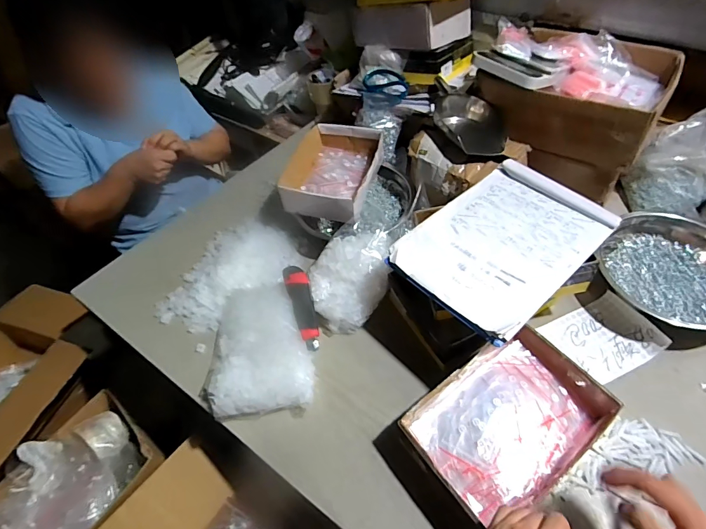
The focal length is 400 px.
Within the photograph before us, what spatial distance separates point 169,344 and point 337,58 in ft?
2.762

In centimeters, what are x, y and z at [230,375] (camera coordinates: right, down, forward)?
(-18.5, 17.0, 63.4)

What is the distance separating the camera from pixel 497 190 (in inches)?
25.77

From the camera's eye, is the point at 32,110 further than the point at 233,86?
No

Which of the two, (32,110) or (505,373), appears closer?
(505,373)

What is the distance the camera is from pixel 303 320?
661 millimetres

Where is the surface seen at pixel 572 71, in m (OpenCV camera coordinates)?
(0.435, -0.380, 0.754)

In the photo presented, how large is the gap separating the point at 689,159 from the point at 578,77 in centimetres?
27.0

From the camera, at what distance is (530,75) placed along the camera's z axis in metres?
0.718

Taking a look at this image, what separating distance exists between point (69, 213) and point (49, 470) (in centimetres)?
55.7

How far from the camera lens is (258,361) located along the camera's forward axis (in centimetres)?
64.5

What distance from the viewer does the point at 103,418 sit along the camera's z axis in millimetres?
938

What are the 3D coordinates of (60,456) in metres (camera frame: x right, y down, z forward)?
(-0.601, 0.399, 0.886)

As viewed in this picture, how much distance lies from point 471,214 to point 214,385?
47.9cm

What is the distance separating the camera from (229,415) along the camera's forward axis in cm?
62.2

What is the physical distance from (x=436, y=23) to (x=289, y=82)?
52.3cm

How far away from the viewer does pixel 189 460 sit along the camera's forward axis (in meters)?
0.715

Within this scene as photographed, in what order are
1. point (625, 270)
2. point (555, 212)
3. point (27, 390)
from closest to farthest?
point (555, 212)
point (625, 270)
point (27, 390)

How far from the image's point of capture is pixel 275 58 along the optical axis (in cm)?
127.2

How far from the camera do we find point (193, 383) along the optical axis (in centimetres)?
66.4

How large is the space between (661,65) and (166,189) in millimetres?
1163

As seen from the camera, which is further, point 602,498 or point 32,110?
point 32,110

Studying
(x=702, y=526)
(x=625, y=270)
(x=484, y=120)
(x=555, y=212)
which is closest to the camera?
(x=702, y=526)
